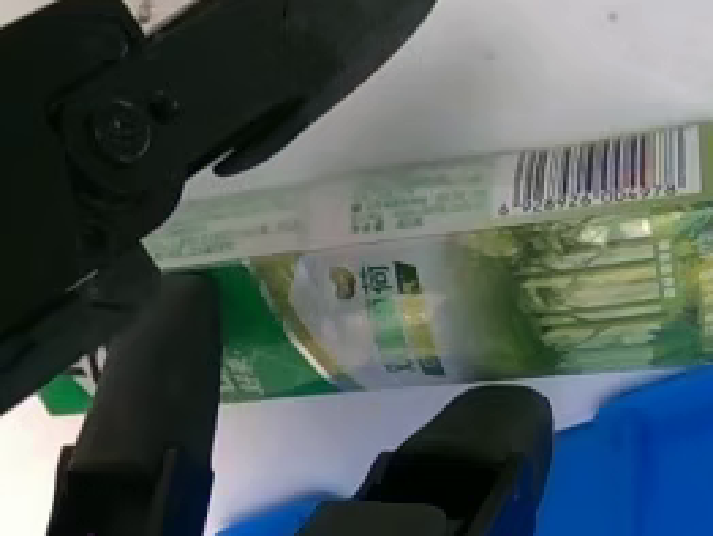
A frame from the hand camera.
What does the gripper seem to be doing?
Picking up or placing a packaged item

I'd like the distance from the camera to the box at pixel (523,273).
Maybe 7.3 inches.

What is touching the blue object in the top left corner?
The blue object is at the lower right, not the top left.

What's the z-distance of the spot at pixel (472,107) from the camera?
The camera is 7.8 inches from the spot at pixel (472,107).

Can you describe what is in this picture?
Black gripper fingers are around a long green and white printed box with a barcode, above a white surface with something bright blue at the lower right.

